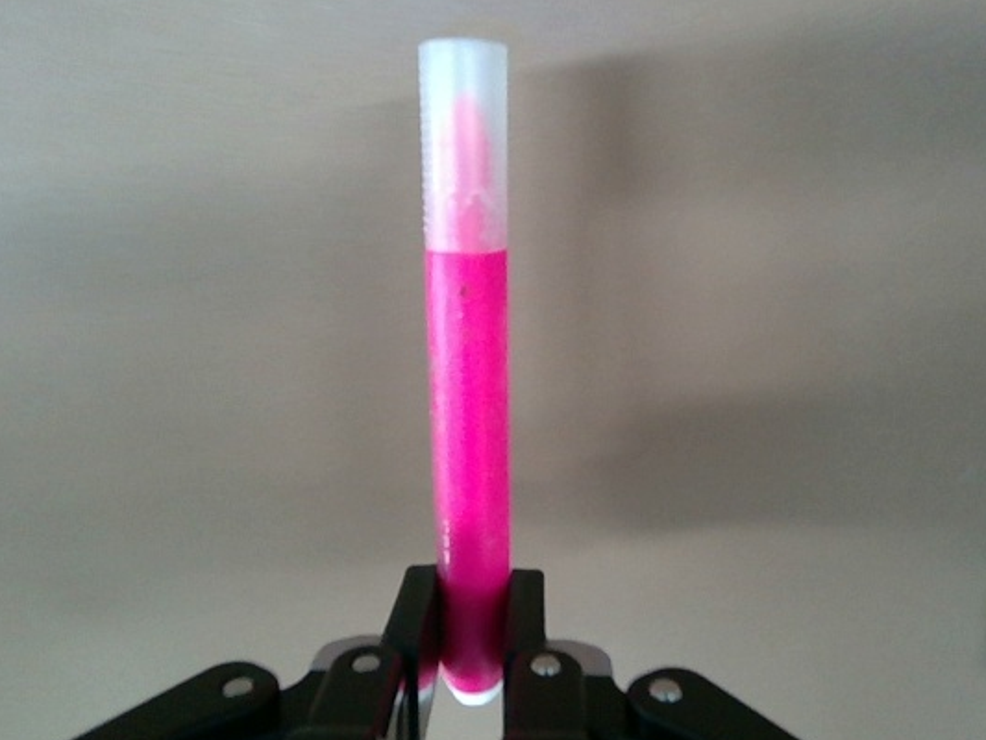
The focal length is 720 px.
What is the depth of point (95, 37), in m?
0.17
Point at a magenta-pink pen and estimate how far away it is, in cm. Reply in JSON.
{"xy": [461, 71], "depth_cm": 12.4}
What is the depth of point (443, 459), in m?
0.14
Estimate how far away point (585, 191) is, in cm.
17.2
